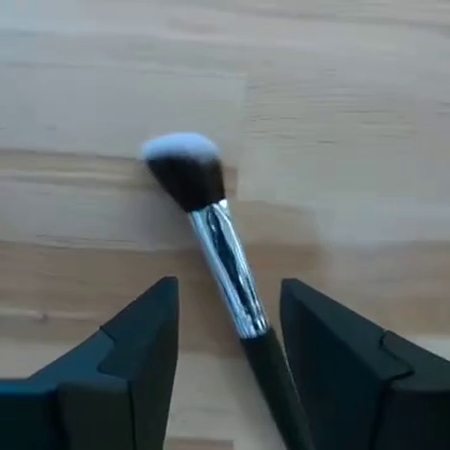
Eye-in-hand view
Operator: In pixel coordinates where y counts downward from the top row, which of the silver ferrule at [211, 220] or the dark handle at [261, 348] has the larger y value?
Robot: the dark handle
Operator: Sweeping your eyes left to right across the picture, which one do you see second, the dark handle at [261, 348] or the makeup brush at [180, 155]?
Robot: the dark handle
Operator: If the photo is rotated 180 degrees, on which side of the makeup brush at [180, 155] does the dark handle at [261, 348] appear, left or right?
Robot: left
